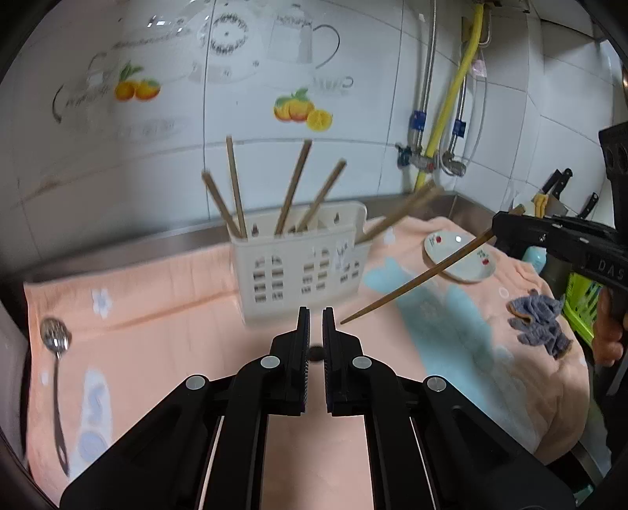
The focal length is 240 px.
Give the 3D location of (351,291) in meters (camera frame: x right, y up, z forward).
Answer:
(0.055, -0.059, 0.379)

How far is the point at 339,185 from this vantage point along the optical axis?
0.425 meters

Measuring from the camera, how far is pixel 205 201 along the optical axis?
0.322m

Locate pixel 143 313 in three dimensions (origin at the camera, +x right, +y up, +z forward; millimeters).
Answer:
(-259, -89, 288)

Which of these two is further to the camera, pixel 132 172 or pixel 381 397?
pixel 132 172

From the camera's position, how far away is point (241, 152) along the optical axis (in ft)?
1.019

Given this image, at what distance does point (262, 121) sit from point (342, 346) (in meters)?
0.317

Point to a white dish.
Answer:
(472,266)

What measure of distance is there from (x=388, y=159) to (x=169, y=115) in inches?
15.67

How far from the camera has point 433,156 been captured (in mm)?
492

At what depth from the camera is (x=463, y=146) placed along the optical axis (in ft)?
1.787

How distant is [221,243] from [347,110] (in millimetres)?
293

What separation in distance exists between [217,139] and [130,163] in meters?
0.127

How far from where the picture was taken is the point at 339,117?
0.351 m

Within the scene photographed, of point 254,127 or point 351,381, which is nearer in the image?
point 351,381

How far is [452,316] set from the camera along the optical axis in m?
0.366

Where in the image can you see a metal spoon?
(57, 353)

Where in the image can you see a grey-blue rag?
(538, 326)

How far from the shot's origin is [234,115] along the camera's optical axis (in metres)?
0.275

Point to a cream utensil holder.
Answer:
(298, 267)
